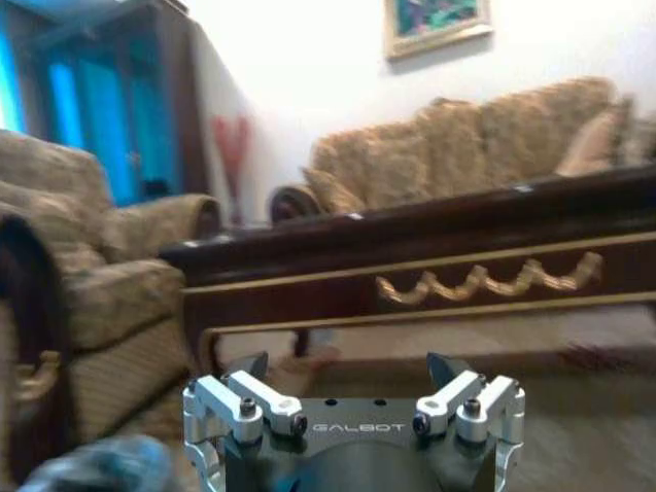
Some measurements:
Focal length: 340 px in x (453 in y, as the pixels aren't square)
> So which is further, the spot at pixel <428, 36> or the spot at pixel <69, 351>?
The spot at pixel <428, 36>
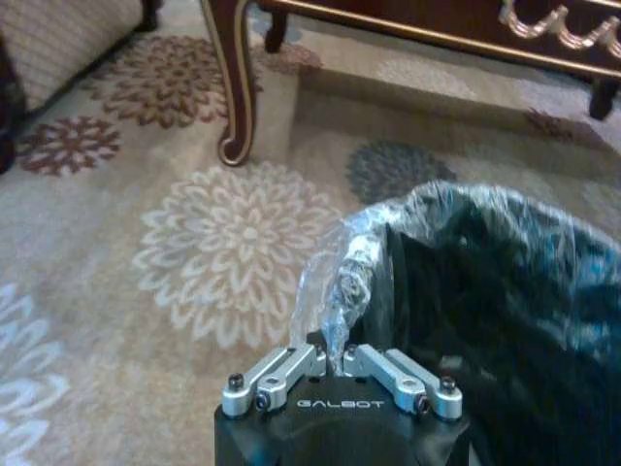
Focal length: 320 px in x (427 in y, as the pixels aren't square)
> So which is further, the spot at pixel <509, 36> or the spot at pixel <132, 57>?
The spot at pixel <132, 57>
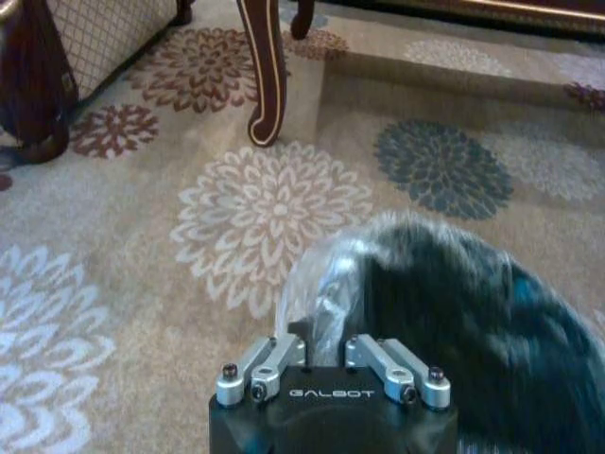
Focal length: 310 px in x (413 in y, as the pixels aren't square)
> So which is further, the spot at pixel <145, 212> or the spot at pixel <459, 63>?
The spot at pixel <459, 63>
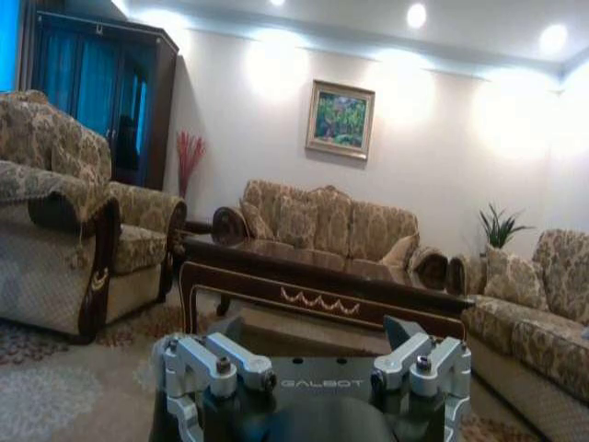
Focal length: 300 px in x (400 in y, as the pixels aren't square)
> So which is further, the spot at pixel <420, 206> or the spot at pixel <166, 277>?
The spot at pixel <420, 206>
